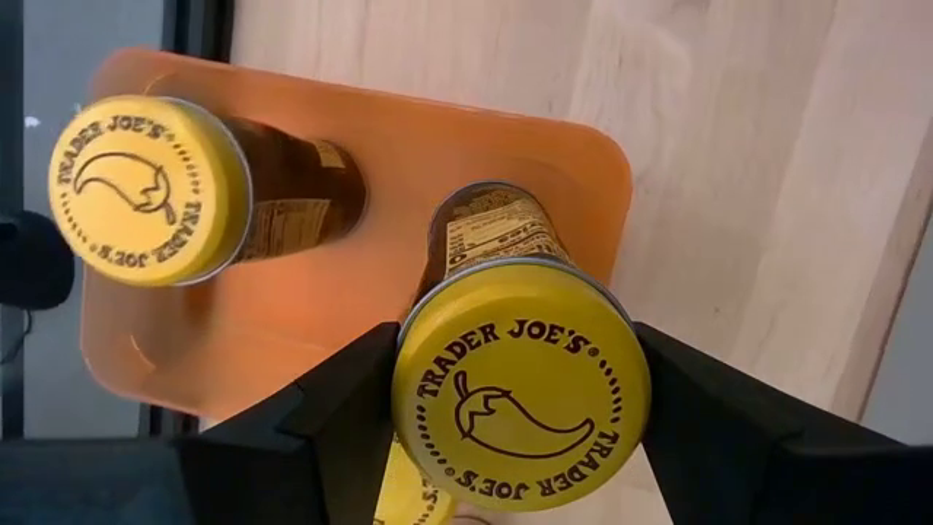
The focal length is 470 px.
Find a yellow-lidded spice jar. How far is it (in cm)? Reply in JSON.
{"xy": [193, 191], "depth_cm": 11.2}
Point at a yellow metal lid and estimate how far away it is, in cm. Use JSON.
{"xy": [147, 168], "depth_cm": 11.1}
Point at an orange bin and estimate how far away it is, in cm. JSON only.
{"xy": [198, 347], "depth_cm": 21.7}
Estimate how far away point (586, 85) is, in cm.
19.9
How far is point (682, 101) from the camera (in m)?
0.195
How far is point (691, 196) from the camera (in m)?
0.201
